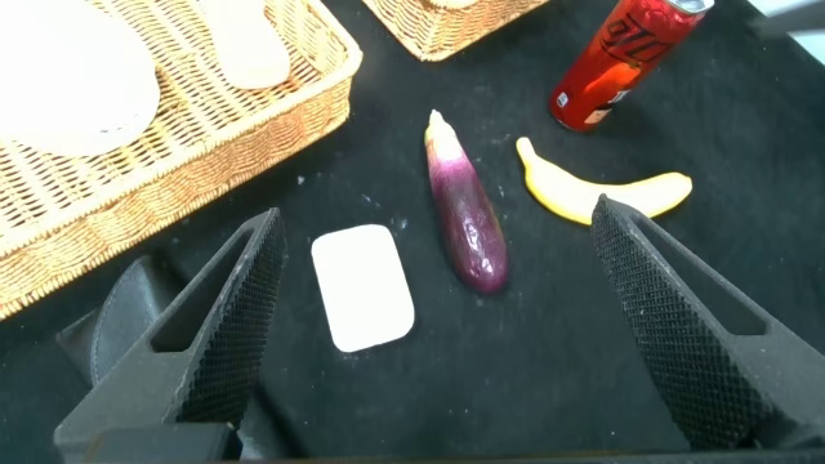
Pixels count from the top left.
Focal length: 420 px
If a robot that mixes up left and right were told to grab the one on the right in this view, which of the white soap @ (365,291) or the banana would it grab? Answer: the white soap
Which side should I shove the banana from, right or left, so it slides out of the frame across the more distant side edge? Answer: right
